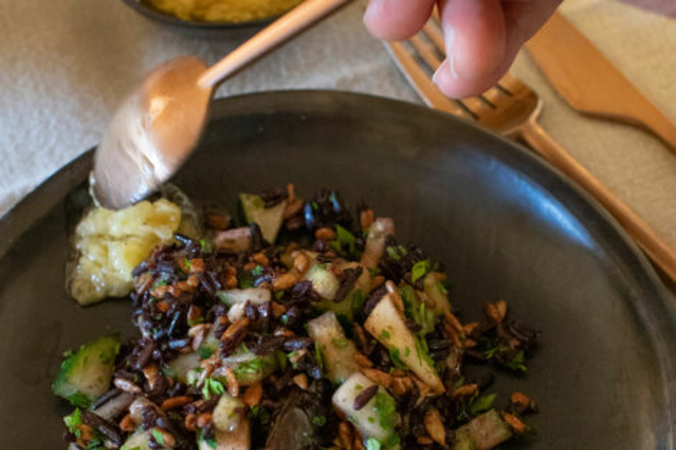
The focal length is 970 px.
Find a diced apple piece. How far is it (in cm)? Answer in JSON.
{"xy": [400, 341], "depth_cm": 27.3}
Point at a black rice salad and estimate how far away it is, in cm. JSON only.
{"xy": [295, 341], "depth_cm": 26.4}
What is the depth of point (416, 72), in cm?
38.2
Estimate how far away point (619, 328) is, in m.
0.28
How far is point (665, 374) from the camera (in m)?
0.27
